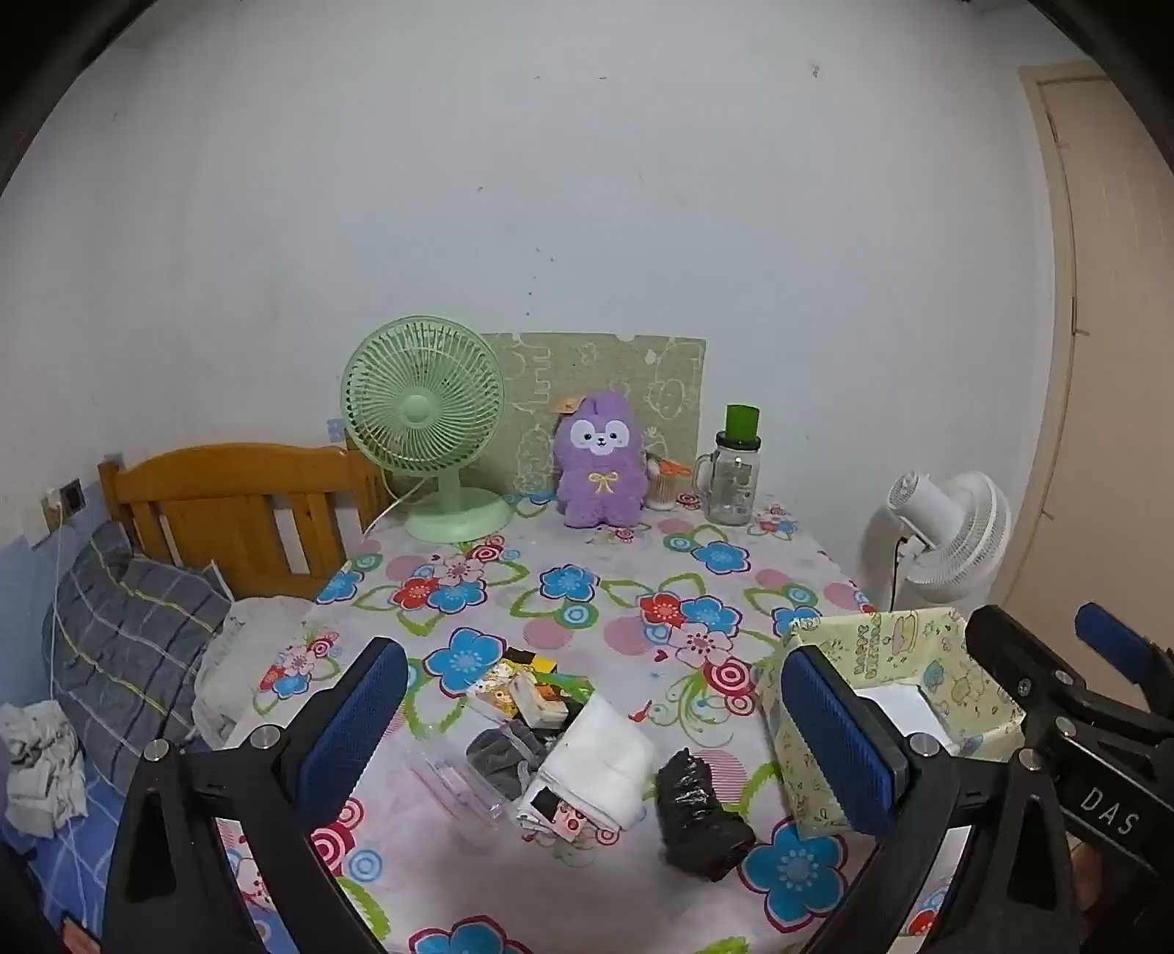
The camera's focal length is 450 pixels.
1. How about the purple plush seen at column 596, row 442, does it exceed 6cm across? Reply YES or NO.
YES
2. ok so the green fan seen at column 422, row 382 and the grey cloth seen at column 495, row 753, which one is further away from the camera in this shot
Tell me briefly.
The green fan is deeper.
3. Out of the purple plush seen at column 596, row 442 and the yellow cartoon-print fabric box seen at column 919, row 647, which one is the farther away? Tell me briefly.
The purple plush is deeper.
